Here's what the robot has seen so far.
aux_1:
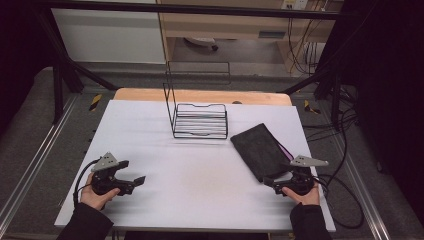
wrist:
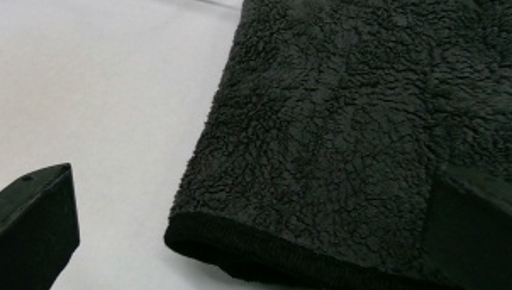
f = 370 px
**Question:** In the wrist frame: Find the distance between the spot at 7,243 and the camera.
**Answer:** around 59 mm

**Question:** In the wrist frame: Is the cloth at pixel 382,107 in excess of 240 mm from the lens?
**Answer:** no

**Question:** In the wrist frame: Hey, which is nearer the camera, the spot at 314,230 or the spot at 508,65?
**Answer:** the spot at 314,230

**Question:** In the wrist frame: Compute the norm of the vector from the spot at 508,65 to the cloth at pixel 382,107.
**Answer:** around 52 mm

